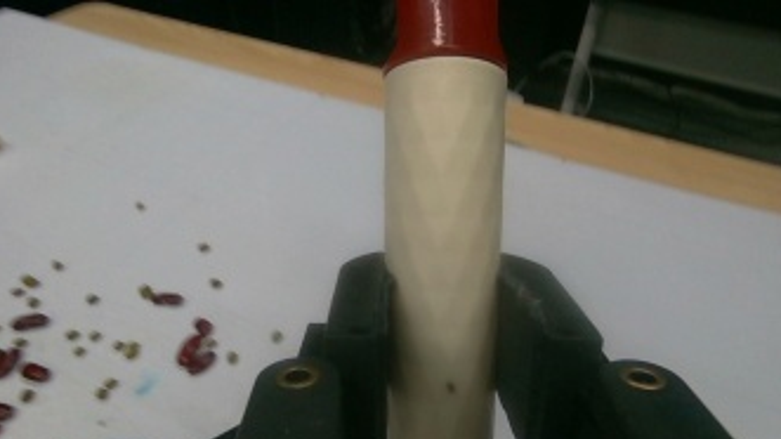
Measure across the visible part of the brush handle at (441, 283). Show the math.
Physical span ≈ 1.8 cm
Edges: (395, 283), (494, 283)
Span in pixels = 494 − 395 = 99 px
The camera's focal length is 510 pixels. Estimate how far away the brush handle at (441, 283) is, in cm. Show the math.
Depth = focal length × physical span ÷ span in pixels = 510 × 1.8 ÷ 99 = 9.3 cm
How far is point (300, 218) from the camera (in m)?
0.32
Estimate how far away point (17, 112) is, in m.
0.40
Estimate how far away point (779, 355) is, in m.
0.25
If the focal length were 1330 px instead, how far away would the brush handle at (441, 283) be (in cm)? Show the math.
Depth = focal length × physical span ÷ span in pixels = 1330 × 1.8 ÷ 99 = 24.2 cm
